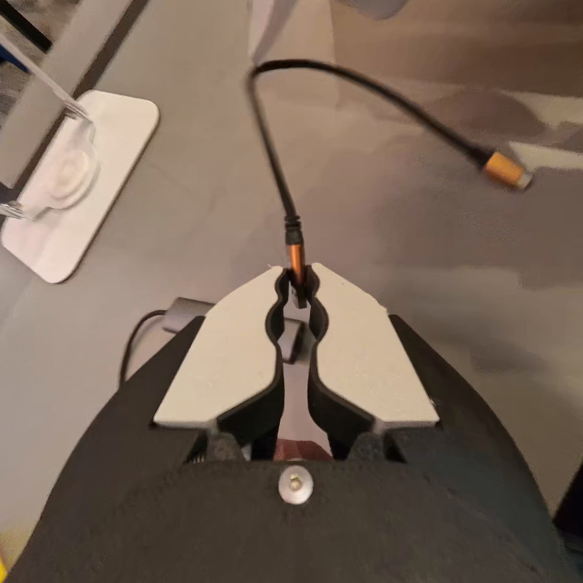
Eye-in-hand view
Prompt: Estimate the distance between the camera and point 370,361. Tell me briefly.
Response: Around 7.7 cm.

Prompt: From the camera's viewpoint, is point 121,120 closer in than point 435,297? Answer yes or no.
Response: No

Prompt: checking depth order, point 455,267 or point 289,105 nearer the camera? Tell me briefly.
Response: Going with point 455,267.

Prompt: What distance is point 557,324 from the camera at? Tell me briefly.
Response: 14.3 cm, roughly.

Prompt: distance camera point 304,415
Tell me briefly.
Response: Depth: 18.0 cm.

Prompt: Please give distance of point 370,361 from point 435,297. Tell me briefly.
Response: roughly 11.4 cm

